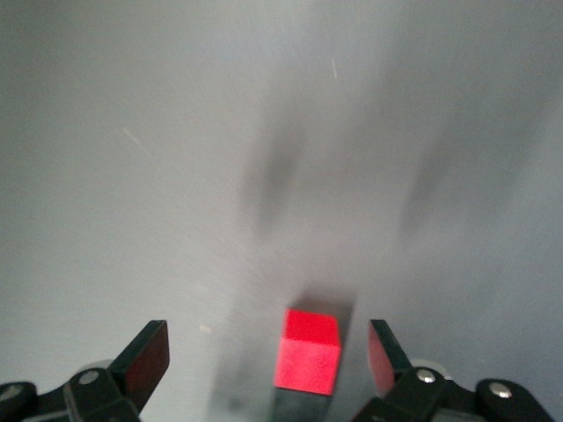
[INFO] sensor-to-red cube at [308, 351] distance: 19 cm
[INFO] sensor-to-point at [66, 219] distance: 23 cm
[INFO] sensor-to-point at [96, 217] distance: 23 cm
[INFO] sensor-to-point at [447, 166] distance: 20 cm
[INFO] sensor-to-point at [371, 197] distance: 21 cm
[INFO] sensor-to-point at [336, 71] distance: 20 cm
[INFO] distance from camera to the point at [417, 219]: 21 cm
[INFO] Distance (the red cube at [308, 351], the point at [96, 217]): 16 cm
